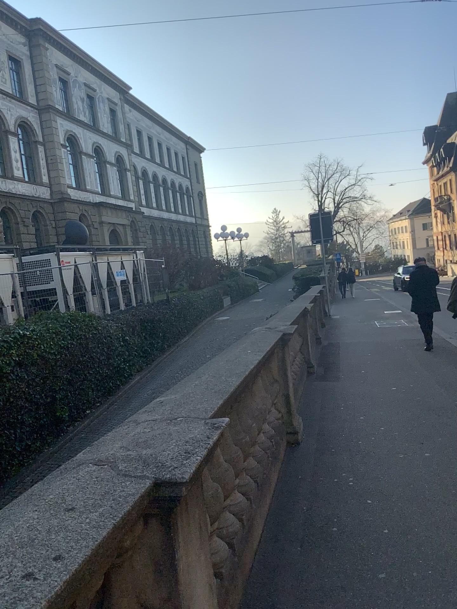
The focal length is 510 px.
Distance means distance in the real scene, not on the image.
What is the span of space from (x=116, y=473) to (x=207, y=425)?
18.7 inches

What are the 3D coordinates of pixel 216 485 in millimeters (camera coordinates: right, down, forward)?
(-44, 754, 2029)

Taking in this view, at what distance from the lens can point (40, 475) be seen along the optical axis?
4.54 ft

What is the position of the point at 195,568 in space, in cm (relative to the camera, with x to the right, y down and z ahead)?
(-11, 89, 166)

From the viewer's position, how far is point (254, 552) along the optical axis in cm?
279

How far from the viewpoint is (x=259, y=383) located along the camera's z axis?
3822 millimetres

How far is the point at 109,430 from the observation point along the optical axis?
5.94 ft

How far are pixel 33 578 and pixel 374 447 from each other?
385 cm

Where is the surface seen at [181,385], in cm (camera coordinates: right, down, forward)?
(-21, 40, 232)

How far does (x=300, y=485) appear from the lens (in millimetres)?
3688

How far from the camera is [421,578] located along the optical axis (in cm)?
253

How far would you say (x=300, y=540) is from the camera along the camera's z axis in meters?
2.93

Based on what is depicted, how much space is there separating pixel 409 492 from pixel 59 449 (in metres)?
2.65

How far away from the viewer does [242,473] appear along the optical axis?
291 cm

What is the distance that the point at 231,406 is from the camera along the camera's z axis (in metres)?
2.69
